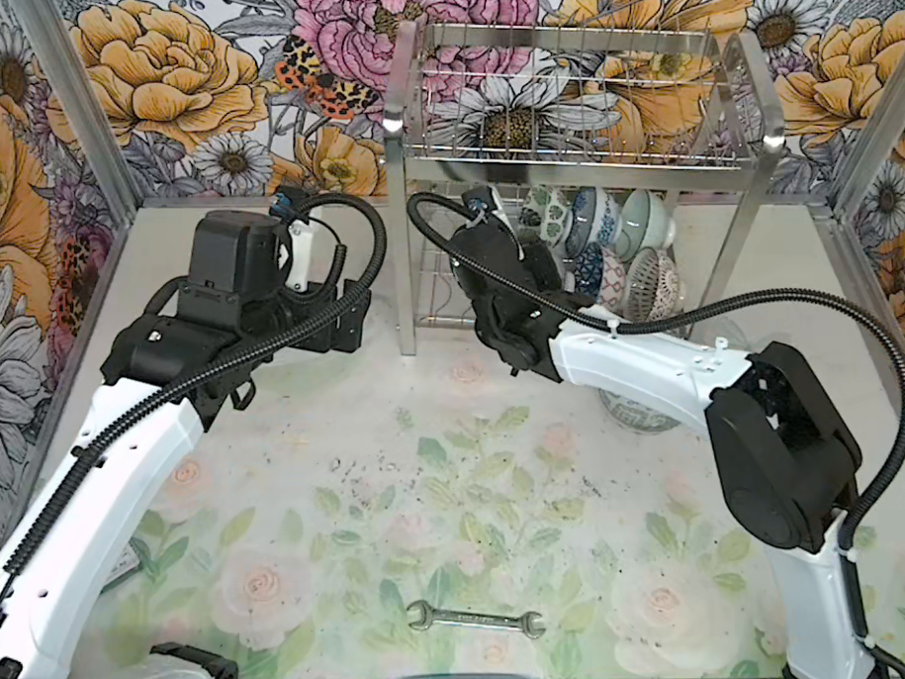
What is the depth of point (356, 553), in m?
0.869
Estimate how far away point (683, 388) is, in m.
0.580
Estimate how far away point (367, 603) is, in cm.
83.4
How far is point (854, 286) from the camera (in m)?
1.158
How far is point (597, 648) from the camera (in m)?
0.815
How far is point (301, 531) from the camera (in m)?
0.886
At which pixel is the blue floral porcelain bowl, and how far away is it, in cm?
(607, 211), 105.4 cm
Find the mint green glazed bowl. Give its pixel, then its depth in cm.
(645, 221), 105.2 cm
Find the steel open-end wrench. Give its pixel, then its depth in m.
(429, 614), 0.822 m
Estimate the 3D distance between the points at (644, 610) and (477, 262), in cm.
44.1
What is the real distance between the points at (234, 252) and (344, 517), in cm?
46.3
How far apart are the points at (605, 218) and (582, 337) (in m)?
0.423
